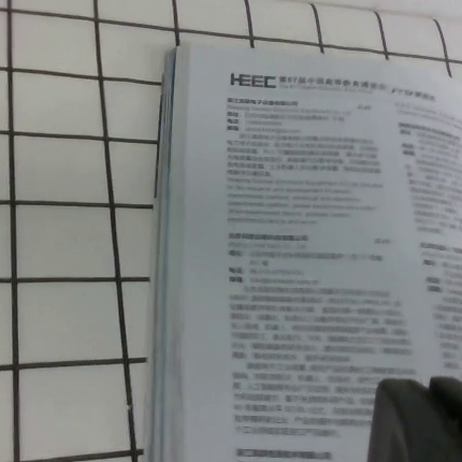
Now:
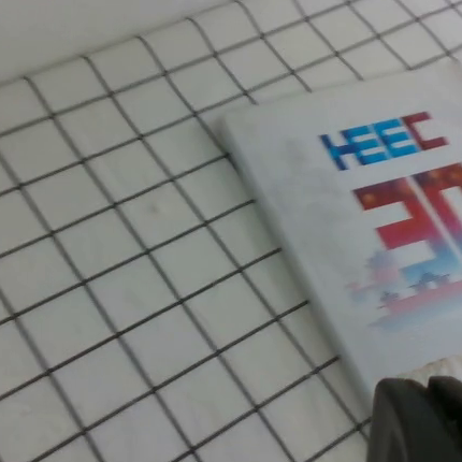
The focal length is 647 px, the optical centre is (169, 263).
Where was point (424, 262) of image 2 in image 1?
out of view
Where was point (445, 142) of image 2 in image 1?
out of view
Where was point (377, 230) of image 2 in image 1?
out of view
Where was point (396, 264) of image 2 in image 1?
out of view
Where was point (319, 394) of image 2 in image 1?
out of view
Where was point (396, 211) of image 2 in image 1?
out of view
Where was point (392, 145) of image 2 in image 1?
out of view
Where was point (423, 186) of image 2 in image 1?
out of view
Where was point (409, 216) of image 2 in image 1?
out of view
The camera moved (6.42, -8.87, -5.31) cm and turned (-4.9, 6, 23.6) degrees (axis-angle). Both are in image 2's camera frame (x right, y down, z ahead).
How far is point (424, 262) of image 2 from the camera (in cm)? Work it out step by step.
Same point in image 1: out of view, so can't triangulate
Estimated depth ≈ 49.6 cm
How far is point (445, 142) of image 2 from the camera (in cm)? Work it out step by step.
Same point in image 1: out of view, so can't triangulate
Estimated depth ≈ 56.5 cm
